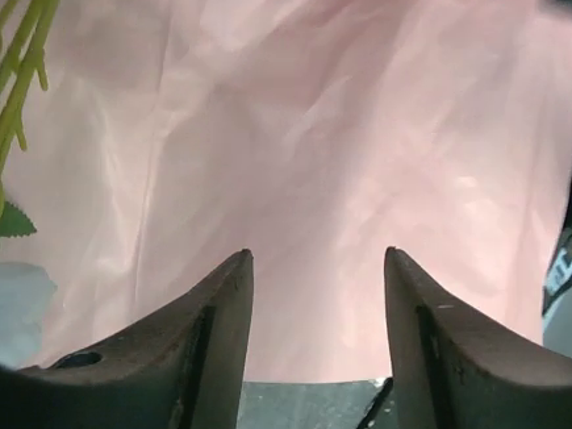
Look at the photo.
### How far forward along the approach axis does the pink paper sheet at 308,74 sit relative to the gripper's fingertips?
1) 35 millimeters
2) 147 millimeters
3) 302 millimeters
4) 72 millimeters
2) 147 millimeters

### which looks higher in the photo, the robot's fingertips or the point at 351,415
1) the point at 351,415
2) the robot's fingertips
2) the robot's fingertips

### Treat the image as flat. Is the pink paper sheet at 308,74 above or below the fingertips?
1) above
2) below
1) above

